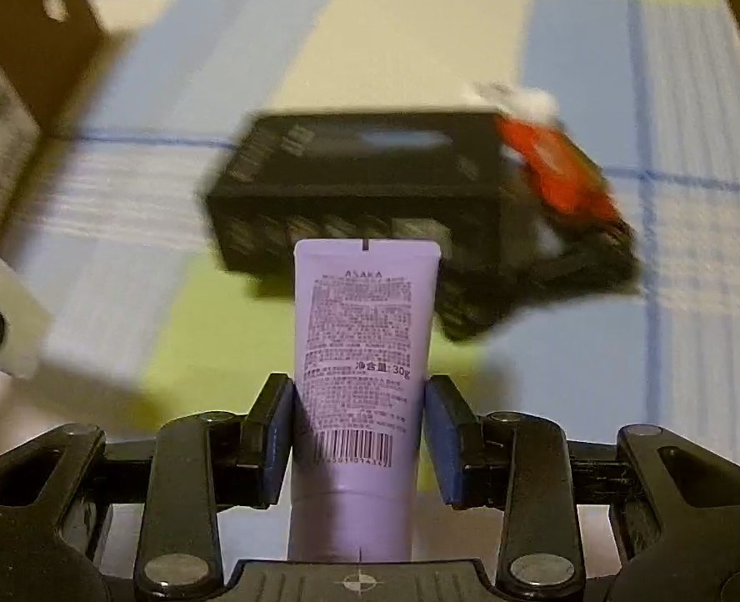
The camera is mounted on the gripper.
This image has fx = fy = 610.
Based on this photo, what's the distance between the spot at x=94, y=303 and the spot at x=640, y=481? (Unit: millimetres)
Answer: 291
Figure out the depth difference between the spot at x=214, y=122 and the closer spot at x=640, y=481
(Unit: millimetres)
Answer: 289
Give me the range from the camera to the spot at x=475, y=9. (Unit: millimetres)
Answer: 391
